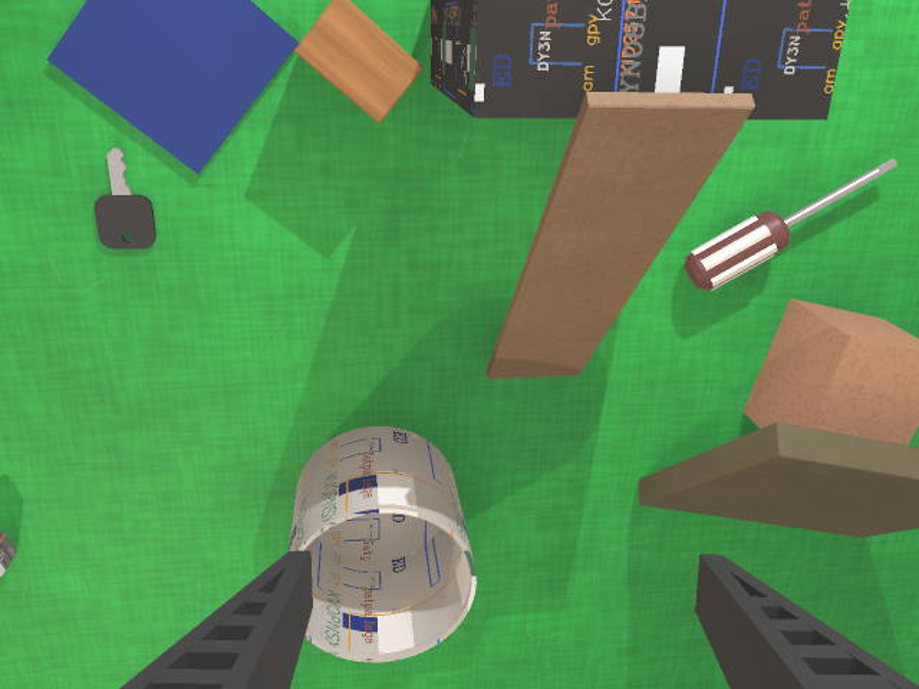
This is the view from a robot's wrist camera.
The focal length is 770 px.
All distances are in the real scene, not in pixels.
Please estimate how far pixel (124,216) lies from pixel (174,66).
73 millimeters
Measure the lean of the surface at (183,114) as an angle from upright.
90°
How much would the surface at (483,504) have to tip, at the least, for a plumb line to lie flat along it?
90°
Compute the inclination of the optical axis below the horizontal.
66°
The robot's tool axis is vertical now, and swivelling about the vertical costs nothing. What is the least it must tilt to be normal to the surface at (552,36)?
0°
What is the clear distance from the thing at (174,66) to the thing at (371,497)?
153 millimeters
